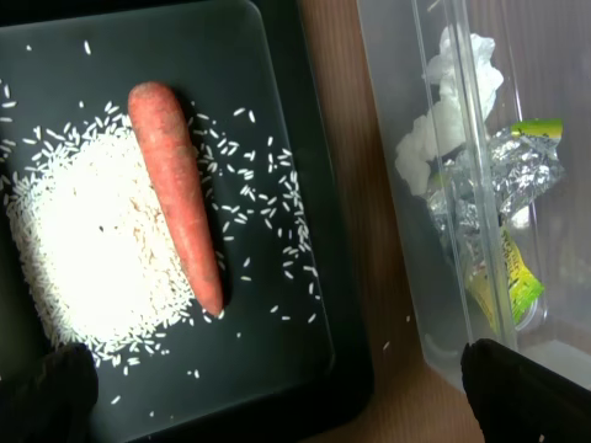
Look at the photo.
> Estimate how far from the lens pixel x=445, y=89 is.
202mm.
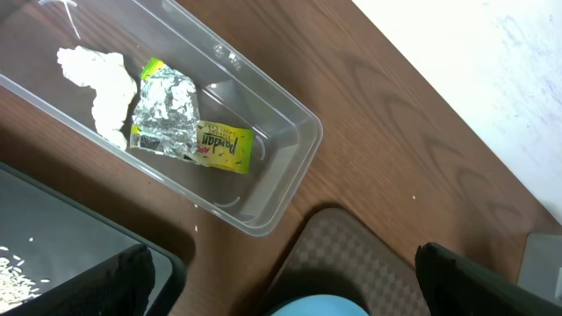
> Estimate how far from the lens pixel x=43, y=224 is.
259mm.
